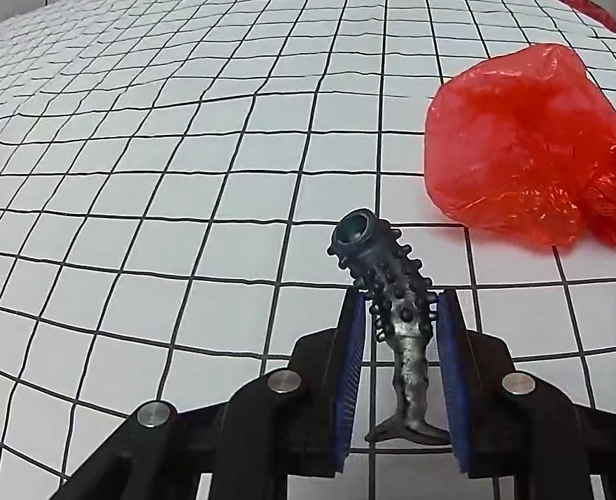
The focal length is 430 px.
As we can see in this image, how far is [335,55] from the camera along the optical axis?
1.107 ft

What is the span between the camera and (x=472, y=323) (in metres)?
0.18

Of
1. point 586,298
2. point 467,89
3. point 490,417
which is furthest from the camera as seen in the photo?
point 586,298

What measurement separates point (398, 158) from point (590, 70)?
0.724 ft

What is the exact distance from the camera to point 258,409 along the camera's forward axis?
0.07 metres

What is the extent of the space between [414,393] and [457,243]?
0.368 ft

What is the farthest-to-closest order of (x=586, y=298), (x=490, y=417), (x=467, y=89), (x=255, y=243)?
1. (x=255, y=243)
2. (x=586, y=298)
3. (x=467, y=89)
4. (x=490, y=417)

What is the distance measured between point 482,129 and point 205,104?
22.3 centimetres

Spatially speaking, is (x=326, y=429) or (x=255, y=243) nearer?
(x=326, y=429)

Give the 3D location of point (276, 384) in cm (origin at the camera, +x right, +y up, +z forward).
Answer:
(-0.7, -2.6, 8.1)

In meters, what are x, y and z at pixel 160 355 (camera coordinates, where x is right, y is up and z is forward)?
(-0.071, -0.050, 0.191)

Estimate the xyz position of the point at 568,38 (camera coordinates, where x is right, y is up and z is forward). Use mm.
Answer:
(254, 210, 332)

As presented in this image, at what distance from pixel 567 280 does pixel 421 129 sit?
0.451 feet

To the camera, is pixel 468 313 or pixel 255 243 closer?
pixel 468 313

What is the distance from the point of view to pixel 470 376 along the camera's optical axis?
7.9 cm

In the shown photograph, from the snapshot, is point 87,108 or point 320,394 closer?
point 320,394

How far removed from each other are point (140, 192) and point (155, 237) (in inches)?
1.70

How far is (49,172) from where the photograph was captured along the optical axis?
0.957ft

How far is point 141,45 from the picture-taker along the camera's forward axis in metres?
0.41

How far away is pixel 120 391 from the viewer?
0.18m

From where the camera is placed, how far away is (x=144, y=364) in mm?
189

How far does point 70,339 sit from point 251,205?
0.13 meters

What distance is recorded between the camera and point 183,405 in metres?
0.17
